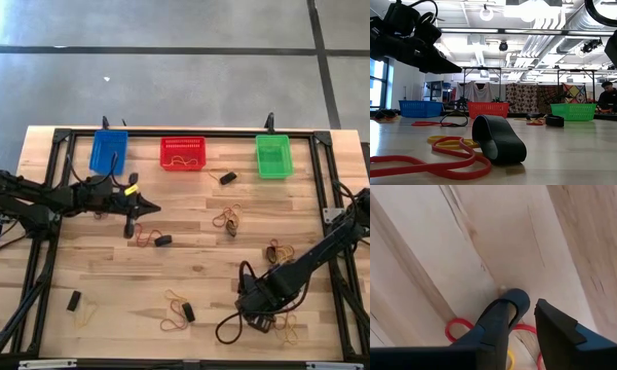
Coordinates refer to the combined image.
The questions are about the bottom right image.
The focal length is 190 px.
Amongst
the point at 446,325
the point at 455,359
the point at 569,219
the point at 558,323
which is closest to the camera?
the point at 455,359

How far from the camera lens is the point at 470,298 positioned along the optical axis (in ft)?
0.415

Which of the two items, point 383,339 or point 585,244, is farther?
point 383,339

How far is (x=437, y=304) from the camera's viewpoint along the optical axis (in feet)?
0.439

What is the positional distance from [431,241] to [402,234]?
1.8 centimetres

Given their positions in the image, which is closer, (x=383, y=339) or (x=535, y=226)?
(x=535, y=226)

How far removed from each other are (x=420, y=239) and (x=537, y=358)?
4.68 inches

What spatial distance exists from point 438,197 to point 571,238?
0.074 meters

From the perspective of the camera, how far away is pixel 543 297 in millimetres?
117

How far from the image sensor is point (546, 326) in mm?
80

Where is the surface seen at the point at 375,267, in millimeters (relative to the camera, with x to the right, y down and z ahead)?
(-77, -7, 127)

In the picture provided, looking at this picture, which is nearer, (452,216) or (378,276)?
(452,216)

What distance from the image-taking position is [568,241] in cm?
9.8

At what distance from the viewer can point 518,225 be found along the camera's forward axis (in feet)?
0.325

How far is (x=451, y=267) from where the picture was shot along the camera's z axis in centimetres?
11.8

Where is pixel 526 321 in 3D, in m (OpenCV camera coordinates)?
(0.023, 0.031, 0.128)

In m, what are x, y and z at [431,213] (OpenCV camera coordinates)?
(-0.034, -0.035, 0.104)

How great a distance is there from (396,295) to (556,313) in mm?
111

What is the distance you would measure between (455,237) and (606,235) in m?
0.083

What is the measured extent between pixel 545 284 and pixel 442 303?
0.234 feet

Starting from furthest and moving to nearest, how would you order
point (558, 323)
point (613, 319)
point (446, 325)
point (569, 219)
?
point (446, 325), point (613, 319), point (569, 219), point (558, 323)

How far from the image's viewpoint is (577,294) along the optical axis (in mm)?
112

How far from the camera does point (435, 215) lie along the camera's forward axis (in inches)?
4.11
